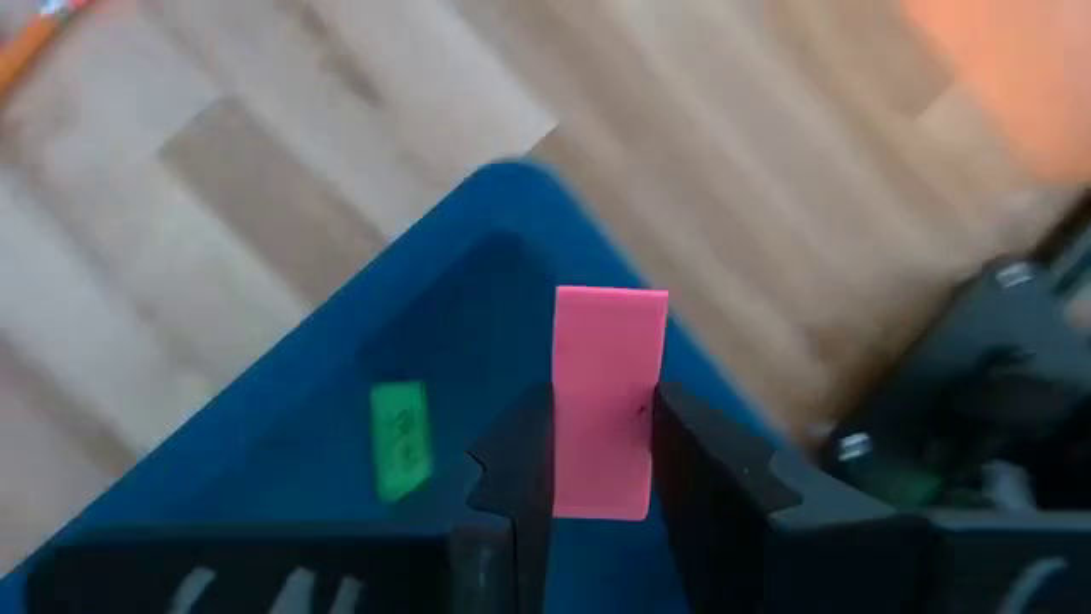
Q: Suppose the frame gets spun around a half turn. Would the small pink eraser at <607, 318> then be to the left or right of the green eraser at <399, 435>?
A: left
Q: Scanning this photo from bottom to top, which do you reach first, the small pink eraser at <607, 318> or the green eraser at <399, 435>?
A: the green eraser
Q: Cropping away the upper part of the picture bit by bit, which of the small pink eraser at <607, 318> or the green eraser at <399, 435> is the last to remain?
A: the green eraser
Q: An instruction says 'move ___ from the green eraser at <399, 435> to reach the small pink eraser at <607, 318>' in the camera's view. Which word would make it wrong, left or right?
A: left
